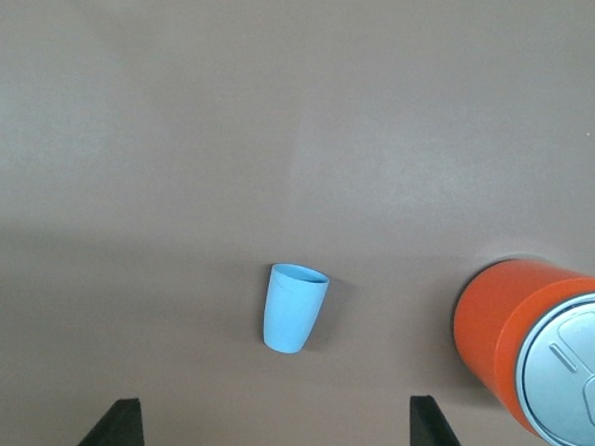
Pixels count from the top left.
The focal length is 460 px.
**From the viewpoint of this shot, is the cup located at 293,309 under 100 cm away? Yes or no?**
yes

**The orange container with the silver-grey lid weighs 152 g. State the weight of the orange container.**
152 g

**I want to know how far the large orange canister located at 539,343 is from the camera. (in cm)**
43.0 cm from the camera.

**Find the real distance, not the image one, between the cup located at 293,309 and the large orange canister located at 539,343. (in cm)**
Approximately 28.5 cm.

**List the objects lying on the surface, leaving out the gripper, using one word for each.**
Cup, canister

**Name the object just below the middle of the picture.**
It is a light blue cup.

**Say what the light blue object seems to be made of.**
It seems to be made of plastic.

